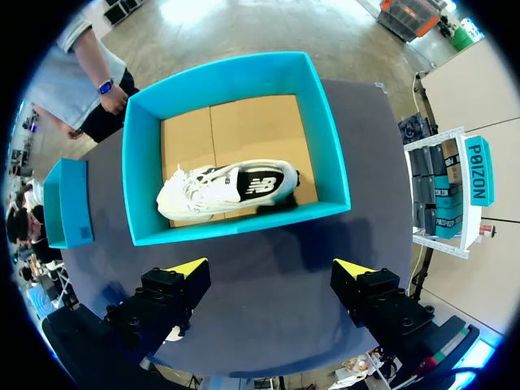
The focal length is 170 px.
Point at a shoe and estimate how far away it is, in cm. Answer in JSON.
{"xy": [201, 192], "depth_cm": 27.1}
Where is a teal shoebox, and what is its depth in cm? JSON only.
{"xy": [266, 73], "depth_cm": 27.6}
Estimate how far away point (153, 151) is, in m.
0.322
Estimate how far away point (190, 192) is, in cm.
27.5
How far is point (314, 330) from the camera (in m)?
0.386
